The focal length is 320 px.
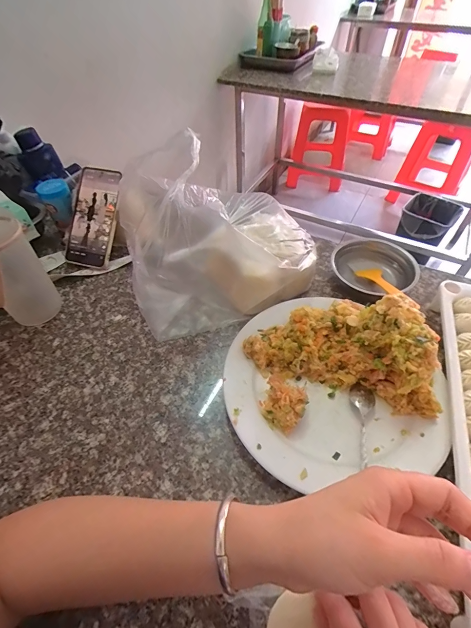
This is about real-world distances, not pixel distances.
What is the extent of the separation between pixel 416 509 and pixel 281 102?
1888 mm

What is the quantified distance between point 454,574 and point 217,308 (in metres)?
0.367

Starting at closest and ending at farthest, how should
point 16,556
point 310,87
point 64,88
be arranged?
point 16,556
point 64,88
point 310,87

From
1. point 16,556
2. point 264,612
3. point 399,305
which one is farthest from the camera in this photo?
point 399,305

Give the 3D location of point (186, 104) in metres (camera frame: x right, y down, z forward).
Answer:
(-0.191, -0.828, 1.256)

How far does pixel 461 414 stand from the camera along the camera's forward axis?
1.048 feet

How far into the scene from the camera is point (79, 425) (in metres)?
0.368

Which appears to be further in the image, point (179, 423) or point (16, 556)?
point (179, 423)

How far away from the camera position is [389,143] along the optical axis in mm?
2336

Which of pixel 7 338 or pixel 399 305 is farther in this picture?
pixel 7 338

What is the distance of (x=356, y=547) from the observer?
0.540 feet

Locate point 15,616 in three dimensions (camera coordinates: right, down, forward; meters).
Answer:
(-0.154, 0.211, 0.223)

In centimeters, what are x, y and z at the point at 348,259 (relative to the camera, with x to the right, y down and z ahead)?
(17.8, -8.5, 50.0)

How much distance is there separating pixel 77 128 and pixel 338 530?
0.898 m

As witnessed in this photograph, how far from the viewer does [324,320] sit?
0.388 meters

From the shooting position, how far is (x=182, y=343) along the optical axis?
436mm

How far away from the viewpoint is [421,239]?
1.404 metres

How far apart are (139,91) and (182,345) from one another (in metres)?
0.944

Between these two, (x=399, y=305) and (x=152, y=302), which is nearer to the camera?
(x=399, y=305)

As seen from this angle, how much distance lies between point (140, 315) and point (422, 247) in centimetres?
137.6

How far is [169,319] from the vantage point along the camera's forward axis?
463 mm

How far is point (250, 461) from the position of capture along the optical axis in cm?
33.7

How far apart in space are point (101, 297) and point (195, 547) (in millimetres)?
393
